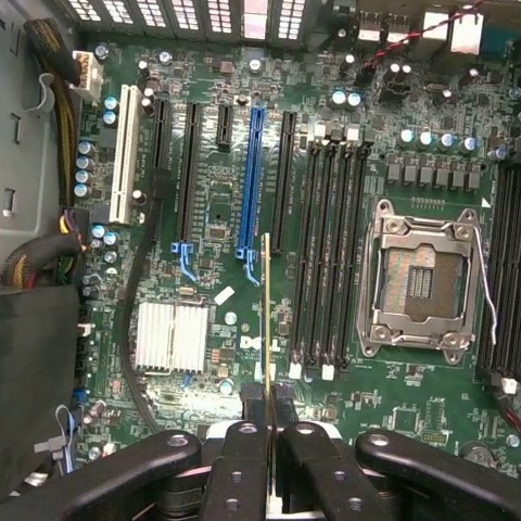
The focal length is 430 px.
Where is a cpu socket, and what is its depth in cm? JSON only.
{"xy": [419, 279], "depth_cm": 27.8}
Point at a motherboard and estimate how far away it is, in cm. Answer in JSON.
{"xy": [354, 198], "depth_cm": 27.8}
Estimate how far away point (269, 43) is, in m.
0.273
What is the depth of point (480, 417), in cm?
28.4
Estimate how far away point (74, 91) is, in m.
0.262
